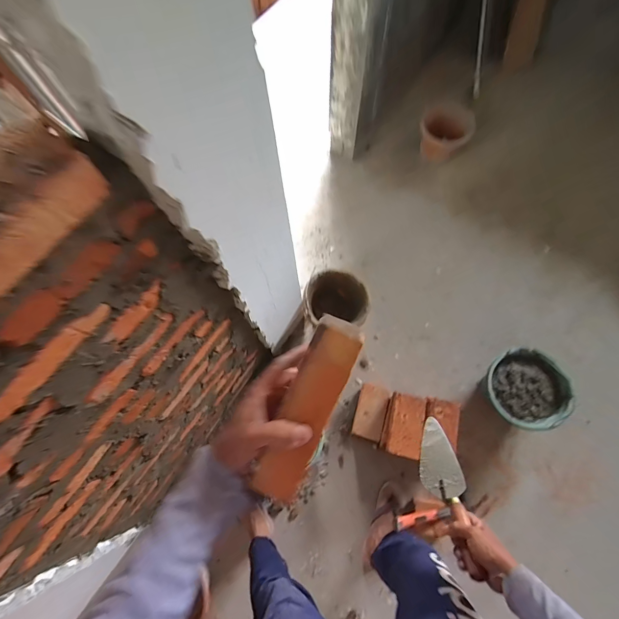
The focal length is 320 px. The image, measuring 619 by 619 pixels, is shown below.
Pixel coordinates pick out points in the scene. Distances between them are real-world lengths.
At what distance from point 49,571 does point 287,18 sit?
2498 mm

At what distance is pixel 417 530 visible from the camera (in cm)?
105.1

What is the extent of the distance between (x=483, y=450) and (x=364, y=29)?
1508 mm

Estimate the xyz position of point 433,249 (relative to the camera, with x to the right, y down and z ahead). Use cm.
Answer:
(51.9, -25.3, 133.9)

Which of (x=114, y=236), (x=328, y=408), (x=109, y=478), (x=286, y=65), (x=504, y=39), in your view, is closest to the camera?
(x=328, y=408)

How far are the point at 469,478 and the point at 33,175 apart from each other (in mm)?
1491

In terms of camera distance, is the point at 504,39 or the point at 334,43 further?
the point at 504,39

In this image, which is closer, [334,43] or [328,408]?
[328,408]

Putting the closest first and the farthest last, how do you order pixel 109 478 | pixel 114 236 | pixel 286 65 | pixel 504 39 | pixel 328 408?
pixel 328 408
pixel 114 236
pixel 109 478
pixel 504 39
pixel 286 65

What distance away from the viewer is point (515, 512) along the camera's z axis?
46.62 inches

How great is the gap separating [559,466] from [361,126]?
152.1 centimetres

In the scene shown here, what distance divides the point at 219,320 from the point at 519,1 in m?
1.730

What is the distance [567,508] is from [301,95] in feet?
6.896

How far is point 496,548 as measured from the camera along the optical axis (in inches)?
20.29

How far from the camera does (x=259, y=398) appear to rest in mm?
360

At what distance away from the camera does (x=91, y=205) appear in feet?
1.124

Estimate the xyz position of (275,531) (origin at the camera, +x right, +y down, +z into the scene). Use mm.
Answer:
(-114, 752, 1085)

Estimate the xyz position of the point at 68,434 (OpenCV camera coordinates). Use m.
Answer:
(-0.395, 0.204, 0.524)

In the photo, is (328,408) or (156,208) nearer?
(328,408)

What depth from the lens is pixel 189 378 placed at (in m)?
0.798

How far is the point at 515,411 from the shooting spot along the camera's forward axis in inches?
42.71

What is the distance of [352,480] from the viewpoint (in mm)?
1164

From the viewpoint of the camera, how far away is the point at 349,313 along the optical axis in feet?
4.108
